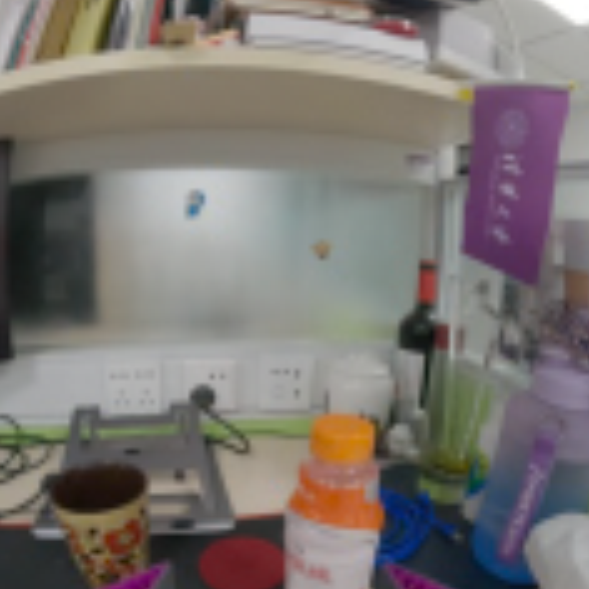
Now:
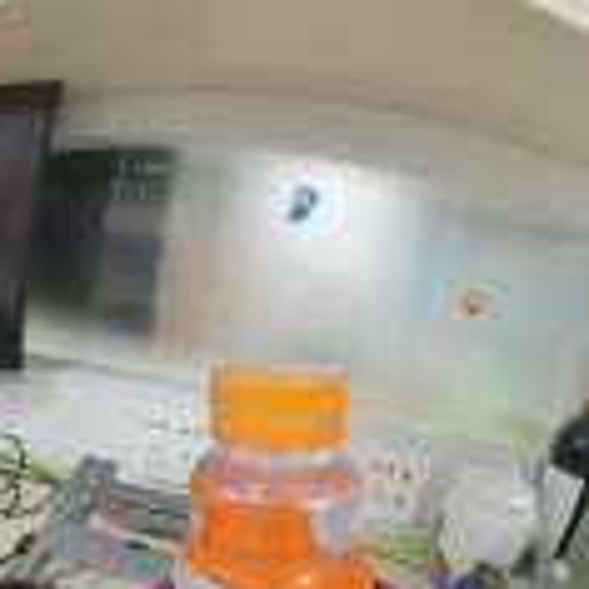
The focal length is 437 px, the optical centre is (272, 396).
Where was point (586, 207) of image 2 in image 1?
[400, 168]
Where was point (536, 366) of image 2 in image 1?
[377, 284]
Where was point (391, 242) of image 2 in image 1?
[259, 219]
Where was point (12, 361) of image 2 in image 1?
[5, 353]
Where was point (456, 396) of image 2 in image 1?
[322, 315]
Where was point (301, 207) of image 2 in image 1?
[194, 206]
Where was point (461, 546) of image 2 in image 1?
[345, 408]
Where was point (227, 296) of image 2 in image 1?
[151, 276]
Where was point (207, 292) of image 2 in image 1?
[137, 276]
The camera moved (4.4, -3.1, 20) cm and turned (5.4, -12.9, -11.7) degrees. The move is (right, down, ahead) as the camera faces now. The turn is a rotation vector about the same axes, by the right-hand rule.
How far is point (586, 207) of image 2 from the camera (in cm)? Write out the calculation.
Match in image 1: (400, 168)
Lens distortion: too large to triangulate
Depth ≈ 34.7 cm
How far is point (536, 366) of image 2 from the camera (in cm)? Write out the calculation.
Match in image 1: (377, 284)
Lens distortion: too large to triangulate
Depth ≈ 42.4 cm
